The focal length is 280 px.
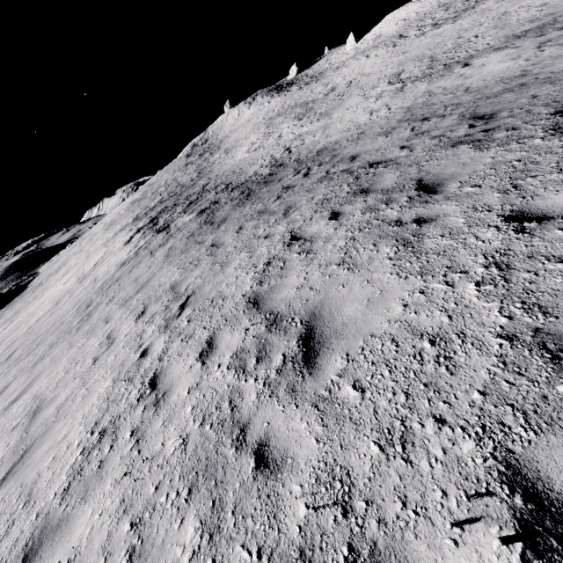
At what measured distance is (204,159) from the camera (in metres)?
47.2

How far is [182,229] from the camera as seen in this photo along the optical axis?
14922mm

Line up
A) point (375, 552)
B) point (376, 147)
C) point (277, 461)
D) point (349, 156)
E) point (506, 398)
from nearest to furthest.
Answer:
point (375, 552), point (506, 398), point (277, 461), point (376, 147), point (349, 156)

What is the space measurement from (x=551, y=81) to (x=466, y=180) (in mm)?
5869

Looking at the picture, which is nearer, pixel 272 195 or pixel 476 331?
pixel 476 331

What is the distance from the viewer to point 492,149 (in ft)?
18.2

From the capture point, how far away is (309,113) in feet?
103

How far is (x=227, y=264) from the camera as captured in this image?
7.48 m

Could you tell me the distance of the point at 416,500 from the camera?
1.89m

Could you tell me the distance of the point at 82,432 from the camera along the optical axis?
468 centimetres

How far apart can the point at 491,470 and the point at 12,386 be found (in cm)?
1231

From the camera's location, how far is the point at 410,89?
17391 mm

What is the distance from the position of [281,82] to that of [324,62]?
11429 millimetres

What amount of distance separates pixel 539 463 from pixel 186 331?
5.16 m

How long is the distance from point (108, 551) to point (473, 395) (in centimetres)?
365

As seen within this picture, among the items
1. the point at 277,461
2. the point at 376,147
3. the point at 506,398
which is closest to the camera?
the point at 506,398

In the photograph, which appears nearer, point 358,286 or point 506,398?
point 506,398

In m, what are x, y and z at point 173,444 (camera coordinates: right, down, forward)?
(-1.30, 1.96, 3.38)

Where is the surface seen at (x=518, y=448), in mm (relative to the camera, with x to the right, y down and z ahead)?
(1543, 1085, 1832)

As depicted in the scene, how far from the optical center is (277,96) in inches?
2331

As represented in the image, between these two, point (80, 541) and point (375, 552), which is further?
point (80, 541)

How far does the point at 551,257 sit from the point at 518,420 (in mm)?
1875

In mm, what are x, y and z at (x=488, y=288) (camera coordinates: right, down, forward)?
(2147, 68, 2918)
